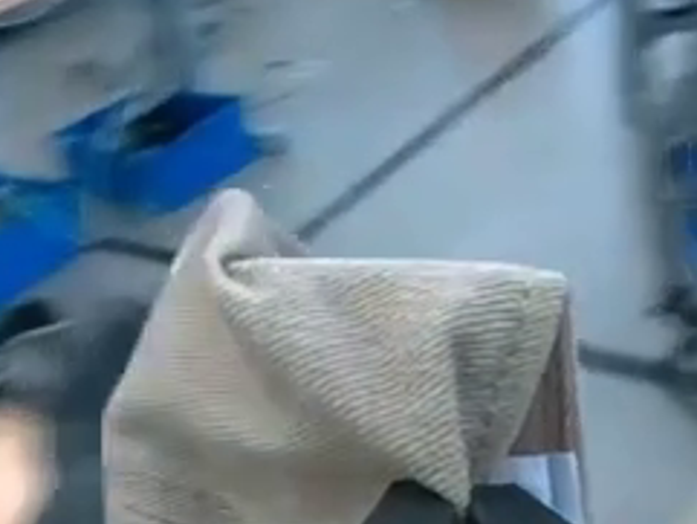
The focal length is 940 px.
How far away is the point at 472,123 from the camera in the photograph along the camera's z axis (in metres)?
2.857

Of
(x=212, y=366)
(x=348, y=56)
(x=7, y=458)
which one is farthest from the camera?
(x=348, y=56)

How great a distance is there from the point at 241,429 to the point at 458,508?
38mm

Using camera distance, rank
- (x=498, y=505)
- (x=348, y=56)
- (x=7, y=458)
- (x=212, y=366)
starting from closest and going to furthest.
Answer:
(x=498, y=505), (x=212, y=366), (x=7, y=458), (x=348, y=56)

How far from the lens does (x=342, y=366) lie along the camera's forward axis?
11.2 cm

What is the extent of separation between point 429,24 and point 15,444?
3268mm

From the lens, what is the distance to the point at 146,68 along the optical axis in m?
3.563

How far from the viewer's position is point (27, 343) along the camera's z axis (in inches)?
27.40

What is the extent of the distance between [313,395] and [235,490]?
0.073ft

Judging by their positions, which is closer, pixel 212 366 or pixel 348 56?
pixel 212 366

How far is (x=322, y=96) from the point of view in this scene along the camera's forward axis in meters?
3.286

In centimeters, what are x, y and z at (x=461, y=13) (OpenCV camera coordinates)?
(43.8, -95.2, 371.8)

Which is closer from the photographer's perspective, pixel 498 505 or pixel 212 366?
pixel 498 505

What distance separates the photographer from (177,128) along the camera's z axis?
310.2 centimetres

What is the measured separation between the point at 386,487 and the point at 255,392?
0.095ft

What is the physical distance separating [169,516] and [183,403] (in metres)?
0.018

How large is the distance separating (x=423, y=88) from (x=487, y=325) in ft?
10.281

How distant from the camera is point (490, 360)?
0.364ft

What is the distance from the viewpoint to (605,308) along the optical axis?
6.251ft

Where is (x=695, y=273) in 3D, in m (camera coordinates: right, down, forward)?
(0.601, 0.022, 1.618)

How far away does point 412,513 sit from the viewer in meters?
0.090

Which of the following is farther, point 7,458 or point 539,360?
point 7,458

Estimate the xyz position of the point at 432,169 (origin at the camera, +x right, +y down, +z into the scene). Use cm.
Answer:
(23.5, -25.3, 265.5)
